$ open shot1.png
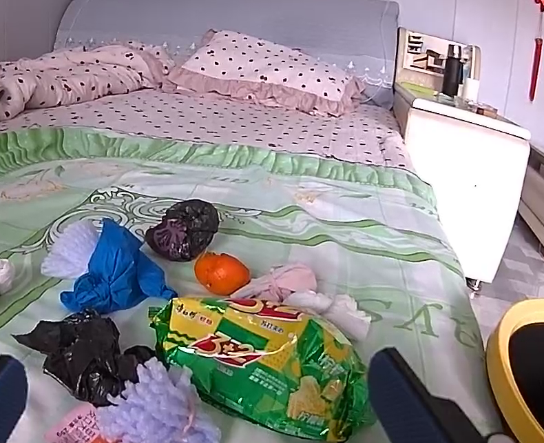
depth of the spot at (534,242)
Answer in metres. 1.98
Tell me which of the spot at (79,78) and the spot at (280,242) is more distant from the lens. spot at (79,78)
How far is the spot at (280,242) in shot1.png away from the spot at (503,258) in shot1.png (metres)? 1.61
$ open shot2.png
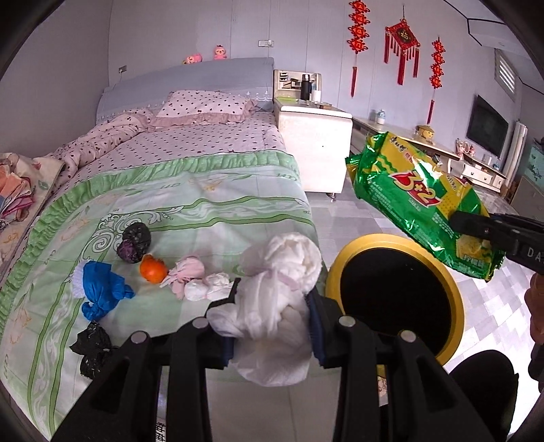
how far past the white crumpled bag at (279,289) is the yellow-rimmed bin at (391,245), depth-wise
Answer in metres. 0.27
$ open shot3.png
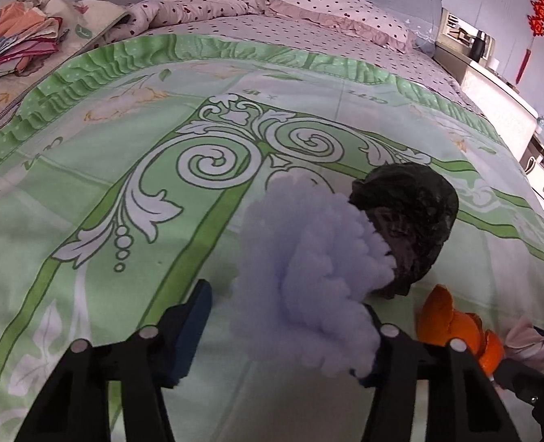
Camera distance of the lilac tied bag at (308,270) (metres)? 0.08
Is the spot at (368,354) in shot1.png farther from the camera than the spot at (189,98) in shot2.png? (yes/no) no
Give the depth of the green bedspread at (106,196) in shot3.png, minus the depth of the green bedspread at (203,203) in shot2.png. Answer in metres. -0.31
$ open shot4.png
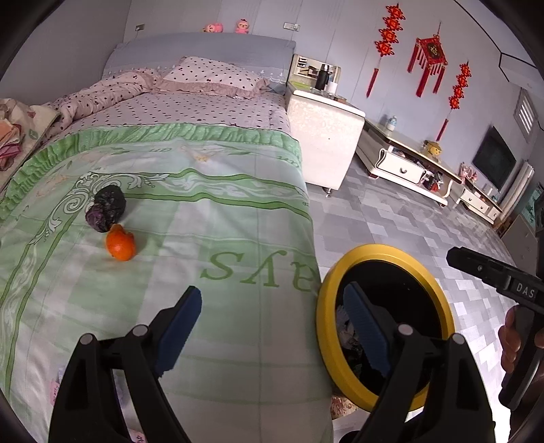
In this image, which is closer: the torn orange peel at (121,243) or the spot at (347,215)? torn orange peel at (121,243)
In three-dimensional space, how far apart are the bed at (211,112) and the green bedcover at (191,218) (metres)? 0.75
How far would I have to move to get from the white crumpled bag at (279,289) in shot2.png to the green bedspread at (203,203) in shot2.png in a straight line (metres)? 0.42
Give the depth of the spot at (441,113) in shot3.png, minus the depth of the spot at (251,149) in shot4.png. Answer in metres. -0.19
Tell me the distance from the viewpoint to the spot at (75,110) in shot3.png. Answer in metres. 0.24
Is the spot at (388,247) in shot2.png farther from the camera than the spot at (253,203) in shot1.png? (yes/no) no
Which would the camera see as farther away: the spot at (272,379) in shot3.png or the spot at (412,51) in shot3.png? spot at (412,51) in shot3.png
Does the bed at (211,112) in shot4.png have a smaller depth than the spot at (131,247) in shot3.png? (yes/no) no
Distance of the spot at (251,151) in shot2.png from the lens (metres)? 0.78
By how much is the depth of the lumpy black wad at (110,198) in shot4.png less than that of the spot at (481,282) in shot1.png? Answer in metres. 1.25
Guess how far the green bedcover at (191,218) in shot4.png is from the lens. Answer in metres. 0.32
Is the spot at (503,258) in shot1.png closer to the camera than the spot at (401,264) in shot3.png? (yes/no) no
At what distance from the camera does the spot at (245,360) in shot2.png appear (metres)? 0.08
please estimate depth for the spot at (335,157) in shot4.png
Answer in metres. 1.18
